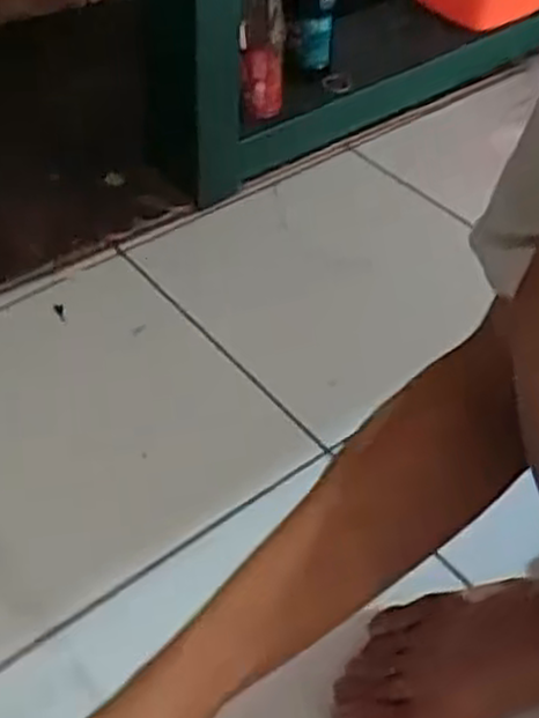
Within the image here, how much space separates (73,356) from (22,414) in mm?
67

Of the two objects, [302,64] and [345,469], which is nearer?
[345,469]

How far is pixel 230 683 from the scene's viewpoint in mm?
398

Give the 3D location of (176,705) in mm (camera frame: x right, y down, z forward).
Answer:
(-40, 148, 384)

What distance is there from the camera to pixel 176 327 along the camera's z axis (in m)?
0.78

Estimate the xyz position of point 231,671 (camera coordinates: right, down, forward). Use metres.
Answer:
(-0.017, 0.138, 0.397)

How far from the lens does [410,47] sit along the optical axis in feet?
3.43

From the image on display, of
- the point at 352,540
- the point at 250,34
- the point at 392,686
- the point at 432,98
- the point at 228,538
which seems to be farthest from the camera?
the point at 432,98

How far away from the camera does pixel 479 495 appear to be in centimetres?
45.9

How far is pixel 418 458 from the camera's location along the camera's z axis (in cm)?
43.0

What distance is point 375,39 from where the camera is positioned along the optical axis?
40.26 inches

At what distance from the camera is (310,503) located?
1.391 feet

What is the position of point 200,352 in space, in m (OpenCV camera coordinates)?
(-0.060, -0.006, 0.766)

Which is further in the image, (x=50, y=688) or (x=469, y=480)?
(x=50, y=688)

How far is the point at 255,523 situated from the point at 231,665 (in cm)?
23.1

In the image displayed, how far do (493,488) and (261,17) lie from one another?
53.4cm

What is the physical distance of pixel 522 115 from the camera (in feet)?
3.23

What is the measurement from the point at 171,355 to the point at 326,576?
384 mm

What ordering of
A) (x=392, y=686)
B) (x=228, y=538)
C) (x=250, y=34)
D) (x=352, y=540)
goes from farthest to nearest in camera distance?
(x=250, y=34) > (x=228, y=538) > (x=392, y=686) > (x=352, y=540)

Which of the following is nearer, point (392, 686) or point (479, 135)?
point (392, 686)

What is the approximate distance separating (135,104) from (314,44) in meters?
0.32

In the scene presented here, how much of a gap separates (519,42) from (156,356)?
591mm

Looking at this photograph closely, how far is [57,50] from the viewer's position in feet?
3.11
